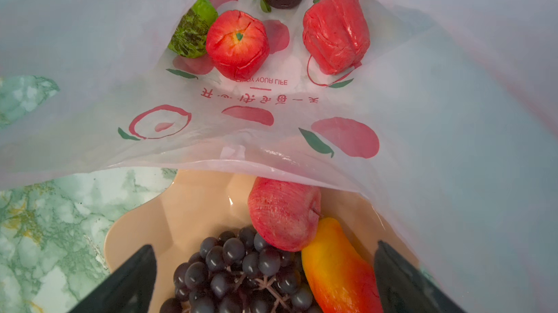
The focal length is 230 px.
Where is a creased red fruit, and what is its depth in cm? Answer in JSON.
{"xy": [283, 204], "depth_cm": 16.0}
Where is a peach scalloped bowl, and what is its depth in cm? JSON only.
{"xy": [201, 207], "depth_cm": 22.3}
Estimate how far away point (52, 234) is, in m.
0.255
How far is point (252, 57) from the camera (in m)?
0.244
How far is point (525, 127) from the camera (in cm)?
24.3
